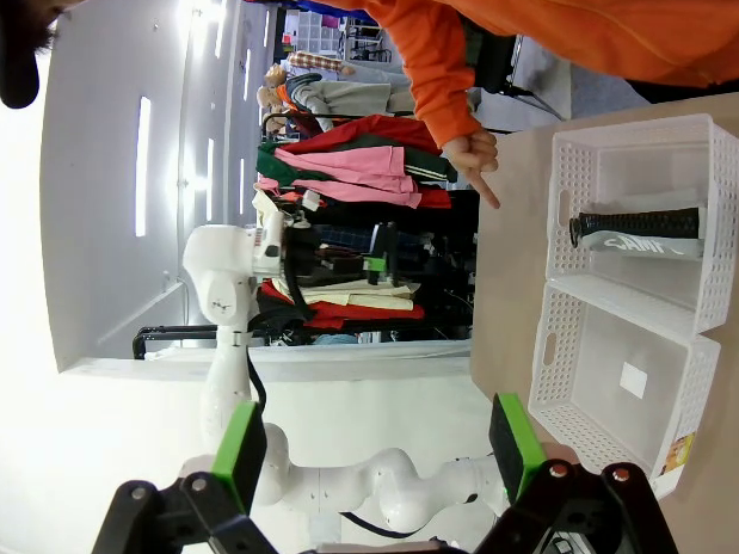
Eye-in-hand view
Please verify whether the lens is less than 20 feet from the spot at 199,188. yep
Please verify whether the lens is less than 6 feet from the spot at 350,65. nope
Please verify whether the lens is less than 6 feet from the spot at 171,205. nope
Please verify whether the lens is less than 7 feet from the spot at 201,176. nope
Please verify whether the lens is less than 1 foot from the spot at 522,158. nope
Please verify whether the lens is less than 20 feet from the spot at 165,322. yep
Depth estimate for the spot at 414,479, please. Answer in feet. Round it. approximately 3 feet
From the spot at 201,176, how far is the spot at 522,158 (feet)? Round it. approximately 15 feet
